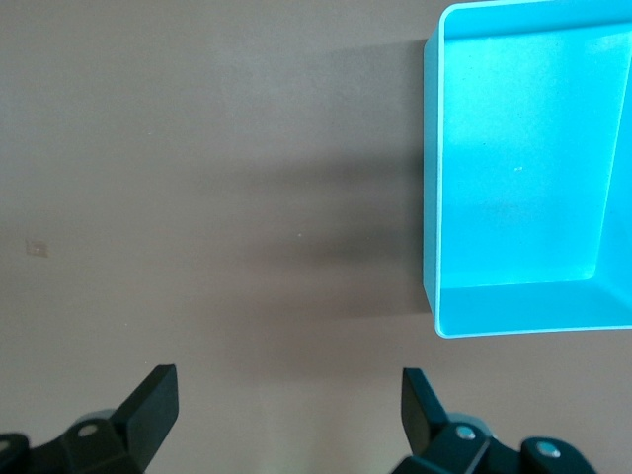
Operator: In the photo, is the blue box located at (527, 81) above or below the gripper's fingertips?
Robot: above
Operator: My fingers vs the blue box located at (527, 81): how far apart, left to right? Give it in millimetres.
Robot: right 248 millimetres
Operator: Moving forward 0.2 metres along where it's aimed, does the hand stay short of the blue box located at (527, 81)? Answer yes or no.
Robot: yes
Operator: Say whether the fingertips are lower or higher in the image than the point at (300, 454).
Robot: higher
